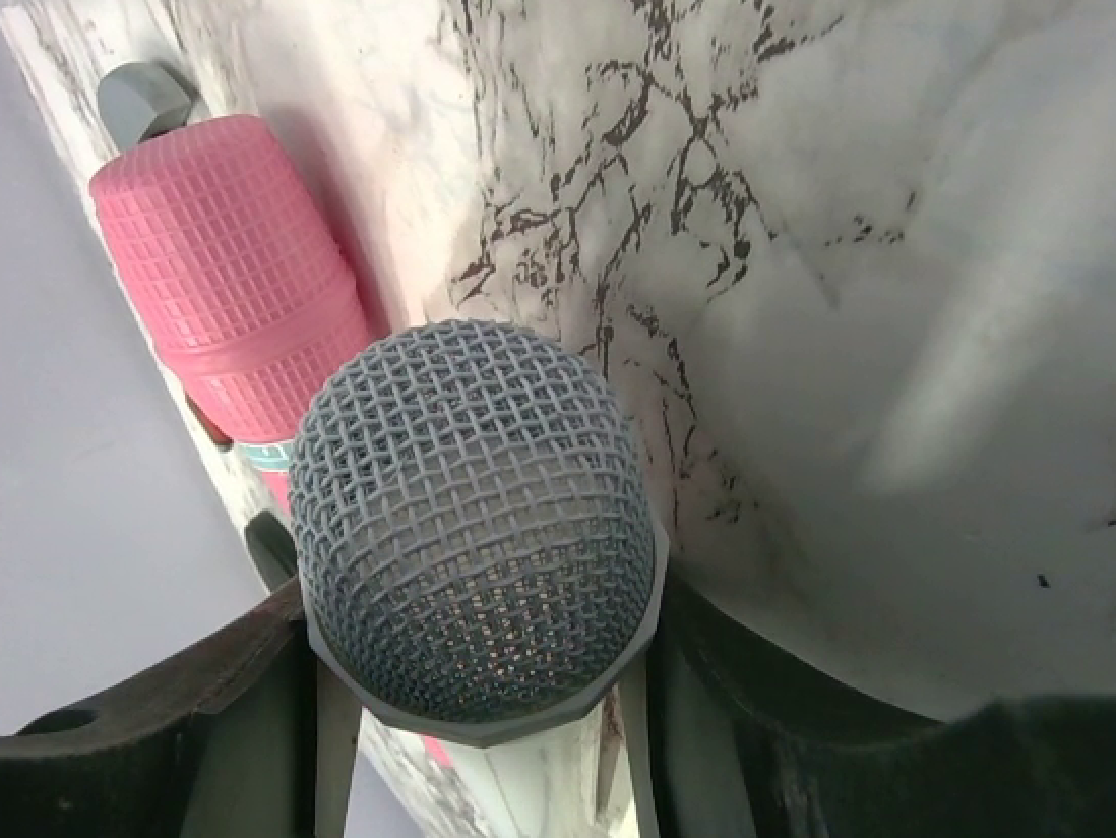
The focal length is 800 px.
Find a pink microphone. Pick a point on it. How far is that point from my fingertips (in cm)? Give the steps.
Where the fingertips would meet: pixel (495, 569), depth ≈ 14.9 cm
Pink microphone: pixel (234, 275), depth ≈ 15.4 cm
Ahead = object depth − fingertip depth = 15.4 − 14.9 = 0.5 cm
Right of the fingertips ≈ -5.1 cm
Down from the fingertips ≈ -5.6 cm
Distance = √(ahead² + right² + down²) = √(0.5² + (-5.1)² + (-5.6)²) = 7.6 cm
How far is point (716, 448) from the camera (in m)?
0.12
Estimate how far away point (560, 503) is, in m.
0.10
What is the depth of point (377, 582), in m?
0.10
